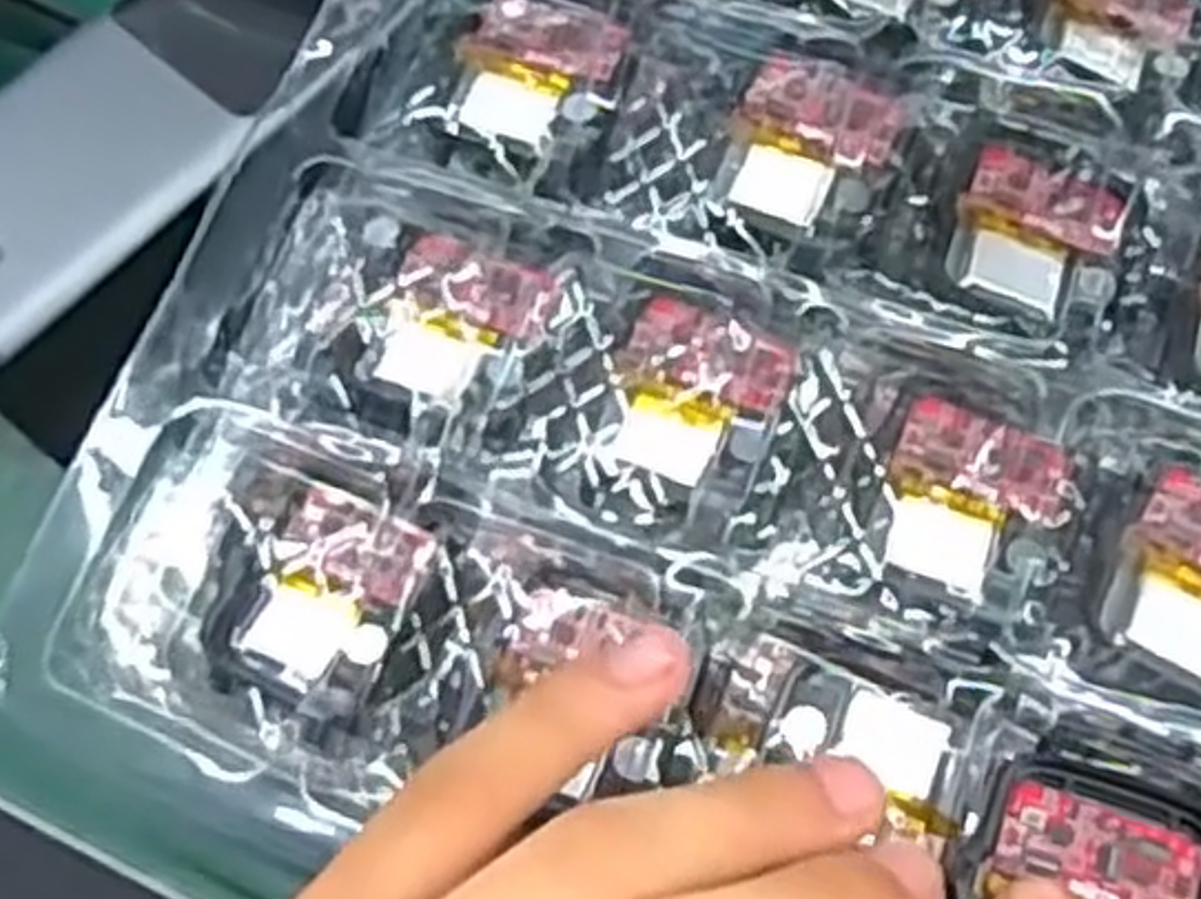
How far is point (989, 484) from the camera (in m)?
0.253
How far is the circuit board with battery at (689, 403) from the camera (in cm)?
26.2
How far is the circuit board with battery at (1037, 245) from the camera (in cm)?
28.2
